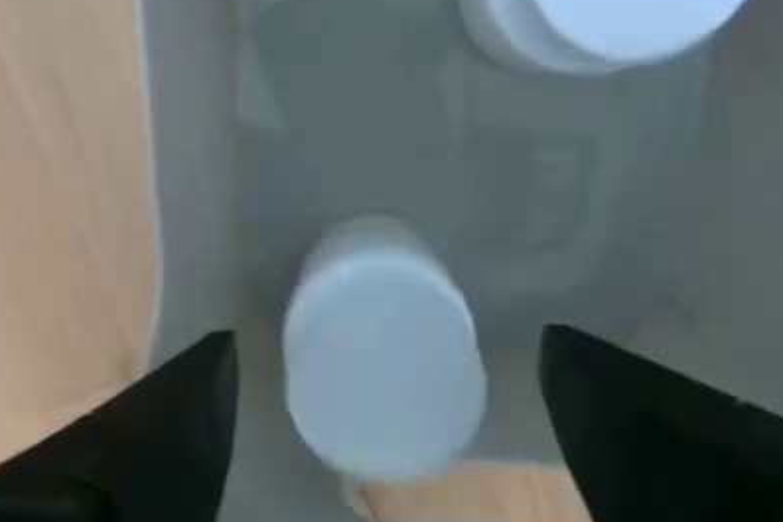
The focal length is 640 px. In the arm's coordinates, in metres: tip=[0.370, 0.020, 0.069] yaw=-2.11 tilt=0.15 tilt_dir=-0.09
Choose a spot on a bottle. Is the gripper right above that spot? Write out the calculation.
Bottle: at (379, 367)
Going straight down, the gripper lands at: (385, 347)
Gap right in the picture ~ -0.001 m
Gap up in the picture ~ -0.002 m
Picture right, in the arm's axes = (cos(yaw), sin(yaw)) = (cos(-2.11), sin(-2.11)) = (-0.513, -0.858)
Picture up, in the arm's axes = (-sin(yaw), cos(yaw)) = (0.858, -0.513)
Move = gap right * picture right + gap up * picture up = -0.001 * (-0.513, -0.858) + (-0.002) * (0.858, -0.513) = (-0.001, 0.002) m
Goal = tip + move = (0.370, 0.020) + (-0.001, 0.002) = (0.369, 0.022) m
Length of the move = sqrt((-0.001)**2 + 0.002**2) = 0.002 m
Lined up (within 0.02 m)? 0.002 < 0.02, so yes
